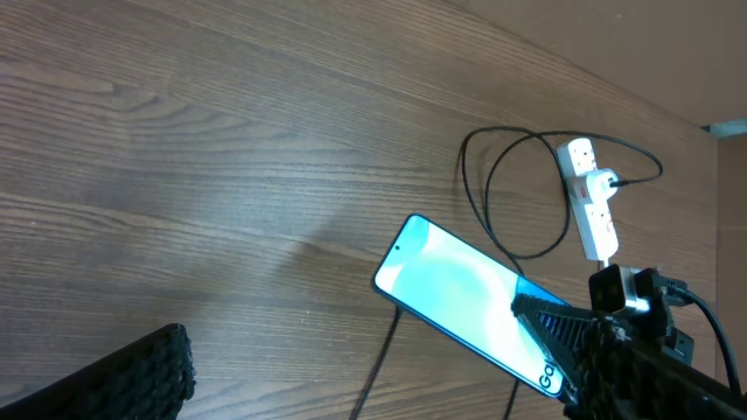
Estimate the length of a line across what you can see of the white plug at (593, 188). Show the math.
Actual size: about 20.4 cm
Endpoints: (580, 139), (612, 255)
Size in pixels = sqrt((612 - 580)^2 + (255 - 139)^2) = 120 px
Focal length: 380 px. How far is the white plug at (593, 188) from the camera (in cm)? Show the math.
Depth = focal length * actual size / size in pixels = 380 * 20.4 / 120 = 64.6 cm
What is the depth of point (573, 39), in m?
0.61
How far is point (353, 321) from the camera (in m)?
0.46
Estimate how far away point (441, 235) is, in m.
0.31
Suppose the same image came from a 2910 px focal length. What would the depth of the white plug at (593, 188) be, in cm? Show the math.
Depth = focal length * actual size / size in pixels = 2910 * 20.4 / 120 = 494.7 cm
